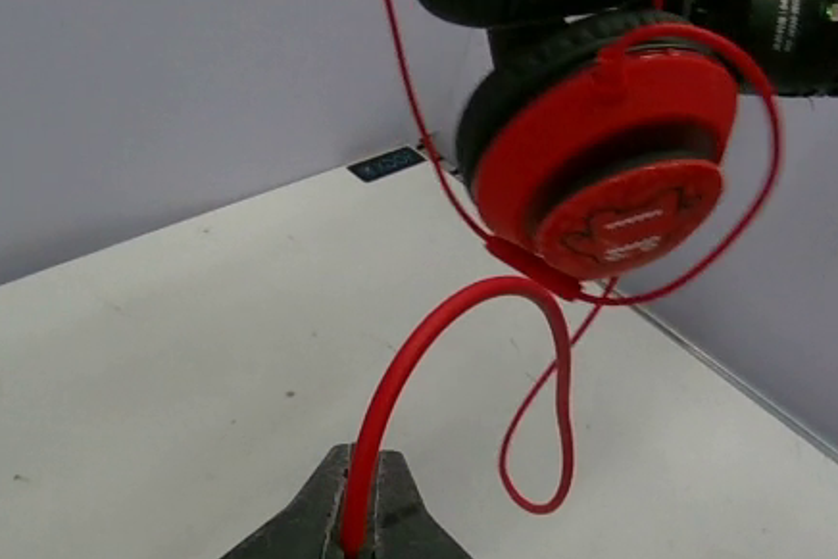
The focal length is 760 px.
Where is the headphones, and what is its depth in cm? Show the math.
Location: (594, 133)
Endpoints: (465, 107), (726, 42)
Apparent size = sqrt((726 - 465)^2 + (107 - 42)^2) = 269 px
True size ≈ 7.7 cm
Distance = focal length * true size / apparent size = 760 * 7.7 / 269 = 21.8 cm
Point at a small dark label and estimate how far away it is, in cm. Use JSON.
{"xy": [402, 158], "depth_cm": 89.7}
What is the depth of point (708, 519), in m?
0.645
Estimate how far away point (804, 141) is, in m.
0.703
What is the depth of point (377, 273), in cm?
74.3
